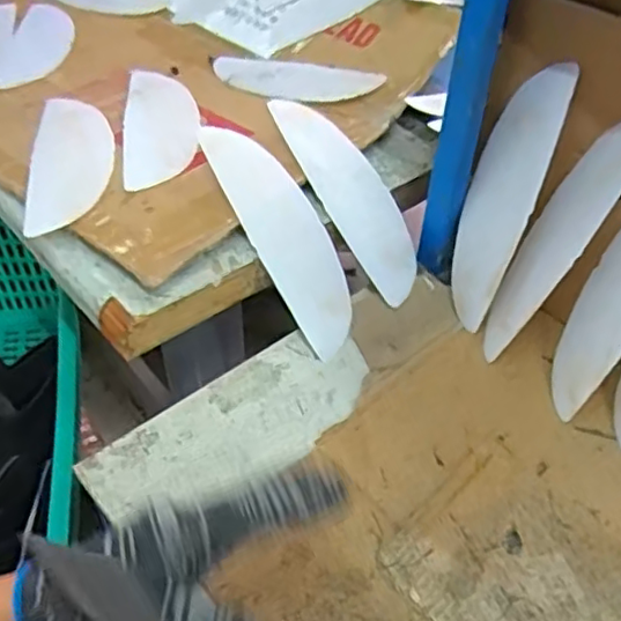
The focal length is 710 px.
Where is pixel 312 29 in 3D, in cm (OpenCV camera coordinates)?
(0.4, -32.8, 84.7)

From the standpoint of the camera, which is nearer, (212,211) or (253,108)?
(212,211)

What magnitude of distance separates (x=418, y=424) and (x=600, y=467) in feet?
0.480

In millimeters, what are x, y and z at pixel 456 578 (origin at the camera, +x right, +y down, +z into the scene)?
(99, 183, 470)

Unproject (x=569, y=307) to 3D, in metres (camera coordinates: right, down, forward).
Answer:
(0.228, -0.003, 0.615)

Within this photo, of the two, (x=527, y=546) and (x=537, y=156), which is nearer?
(x=527, y=546)

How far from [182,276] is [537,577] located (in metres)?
0.357

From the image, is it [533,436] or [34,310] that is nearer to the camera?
[533,436]

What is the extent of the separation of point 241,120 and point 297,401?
1.026 feet

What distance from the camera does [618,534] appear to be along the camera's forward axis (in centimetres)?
49.7

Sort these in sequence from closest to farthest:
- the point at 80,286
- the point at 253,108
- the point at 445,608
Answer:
the point at 445,608 < the point at 80,286 < the point at 253,108

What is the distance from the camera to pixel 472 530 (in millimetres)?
492

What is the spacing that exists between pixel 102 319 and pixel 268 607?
0.266m

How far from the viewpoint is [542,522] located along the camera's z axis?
1.631ft

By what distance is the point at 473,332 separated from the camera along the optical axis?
62.9cm

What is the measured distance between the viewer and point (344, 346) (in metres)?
0.627

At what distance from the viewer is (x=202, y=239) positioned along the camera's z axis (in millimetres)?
609

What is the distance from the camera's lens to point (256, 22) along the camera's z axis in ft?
2.816

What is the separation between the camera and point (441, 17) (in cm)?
78.9

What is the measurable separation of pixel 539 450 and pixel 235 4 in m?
0.647

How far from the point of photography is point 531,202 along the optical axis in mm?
582

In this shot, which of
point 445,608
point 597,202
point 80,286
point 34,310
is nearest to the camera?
point 445,608

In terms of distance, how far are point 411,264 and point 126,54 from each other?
0.425m
